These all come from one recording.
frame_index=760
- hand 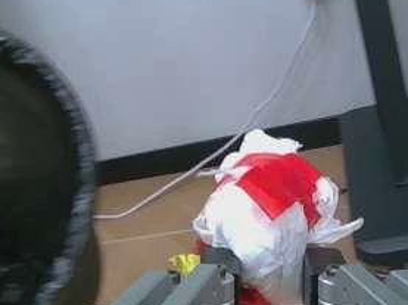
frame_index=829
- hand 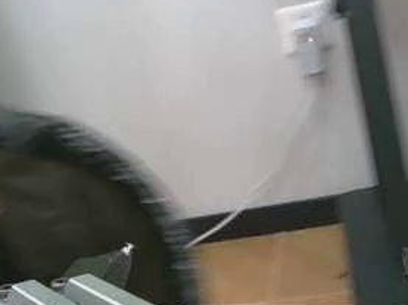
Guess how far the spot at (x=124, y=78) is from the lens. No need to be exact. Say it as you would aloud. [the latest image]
One thousand one hundred sixteen millimetres
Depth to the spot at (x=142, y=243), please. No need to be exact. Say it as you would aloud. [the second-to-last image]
One thousand twenty-eight millimetres
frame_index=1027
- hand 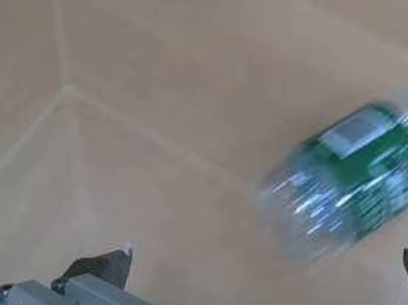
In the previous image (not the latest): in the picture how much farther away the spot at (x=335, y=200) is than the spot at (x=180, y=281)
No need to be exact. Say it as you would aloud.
Eight hundred twenty-four millimetres
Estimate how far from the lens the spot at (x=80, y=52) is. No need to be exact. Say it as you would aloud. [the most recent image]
Three hundred eighty-four millimetres
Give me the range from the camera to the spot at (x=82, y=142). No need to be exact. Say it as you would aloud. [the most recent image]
Three hundred fifty-eight millimetres
